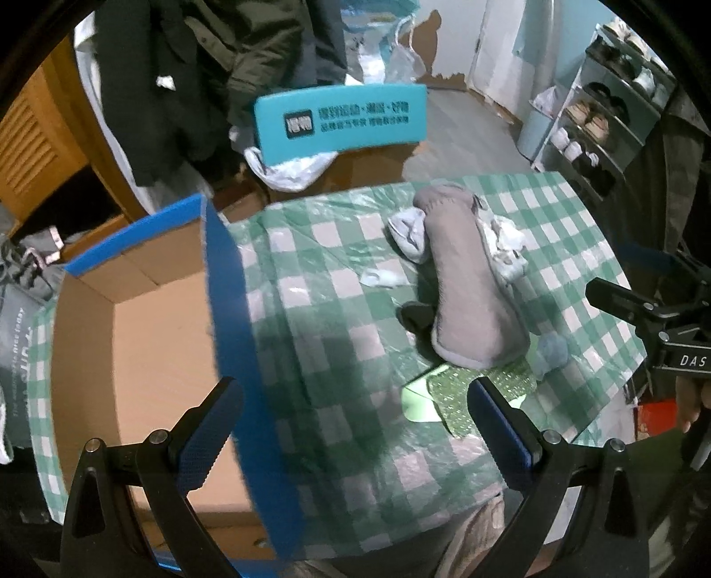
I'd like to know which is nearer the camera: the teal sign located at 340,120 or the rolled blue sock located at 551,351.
The rolled blue sock
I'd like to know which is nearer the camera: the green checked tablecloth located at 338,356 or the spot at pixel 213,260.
The spot at pixel 213,260
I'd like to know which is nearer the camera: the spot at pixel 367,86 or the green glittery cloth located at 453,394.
The green glittery cloth located at 453,394
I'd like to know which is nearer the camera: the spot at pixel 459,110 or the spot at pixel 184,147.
The spot at pixel 184,147
